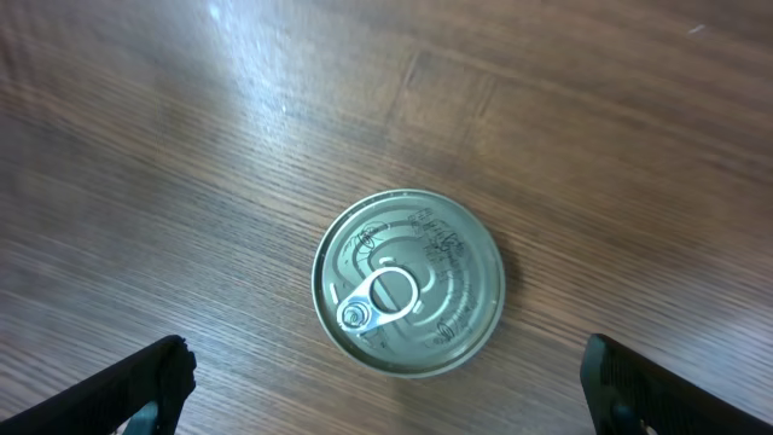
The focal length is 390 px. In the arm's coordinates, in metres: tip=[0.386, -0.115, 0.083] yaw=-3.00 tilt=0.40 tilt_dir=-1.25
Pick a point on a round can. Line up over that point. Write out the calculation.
Round can: pixel (408, 271)
Going straight down, the gripper lands at: (397, 293)
Offset right in the picture ≈ 0.005 m
Offset up in the picture ≈ 0.009 m
Picture right, in the arm's axes = (cos(yaw), sin(yaw)) = (cos(-3.00), sin(-3.00)) = (-0.990, -0.141)
Picture up, in the arm's axes = (-sin(yaw), cos(yaw)) = (0.141, -0.990)
Move = offset right × picture right + offset up × picture up = 0.005 × (-0.990, -0.141) + 0.009 × (0.141, -0.990) = (-0.004, -0.010) m
Goal = tip + move = (0.386, -0.115) + (-0.004, -0.010) = (0.382, -0.125) m
Distance to move = √((-0.004)² + (-0.010)²) = 0.011 m
Lined up already (within 0.02 m)? 0.011 < 0.02, so yes
